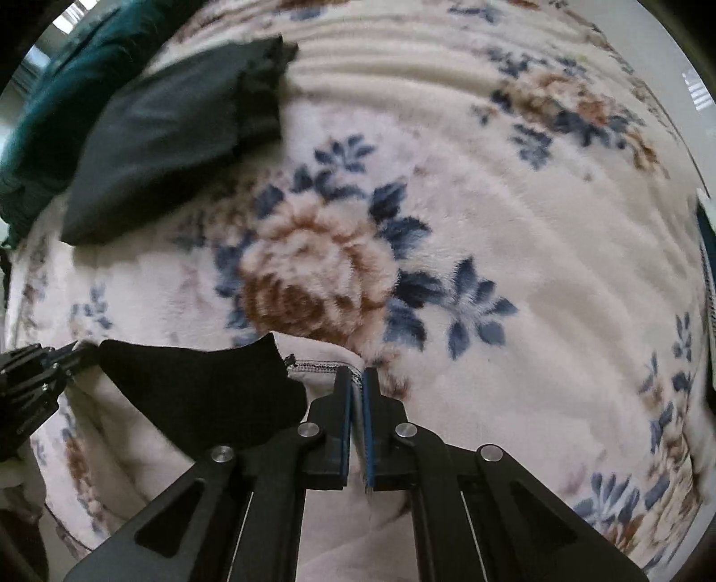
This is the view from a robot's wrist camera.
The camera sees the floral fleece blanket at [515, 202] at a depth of 16.2 cm.
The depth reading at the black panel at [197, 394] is 17.3 cm.
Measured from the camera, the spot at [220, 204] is 19.6 cm away.
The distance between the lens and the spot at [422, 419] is 14.9 cm.
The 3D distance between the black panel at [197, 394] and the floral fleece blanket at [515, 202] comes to 26.9 cm.
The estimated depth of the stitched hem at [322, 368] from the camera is 15.2 cm.
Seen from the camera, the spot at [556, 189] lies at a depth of 15.8 cm.
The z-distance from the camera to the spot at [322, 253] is 17.8 cm.
